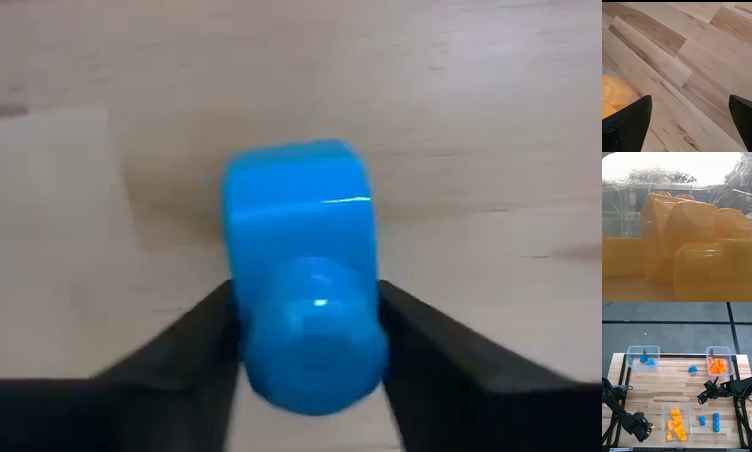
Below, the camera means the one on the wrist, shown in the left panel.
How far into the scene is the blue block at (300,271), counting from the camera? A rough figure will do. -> 78 millimeters
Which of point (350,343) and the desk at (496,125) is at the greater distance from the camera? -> the desk at (496,125)
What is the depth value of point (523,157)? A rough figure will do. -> 126 millimeters
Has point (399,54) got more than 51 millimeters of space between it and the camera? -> yep
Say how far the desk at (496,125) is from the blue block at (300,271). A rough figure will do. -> 81 millimeters
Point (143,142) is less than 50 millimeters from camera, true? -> nope
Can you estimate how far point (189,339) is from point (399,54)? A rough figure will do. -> 92 millimeters
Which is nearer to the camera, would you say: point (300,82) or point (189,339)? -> point (189,339)
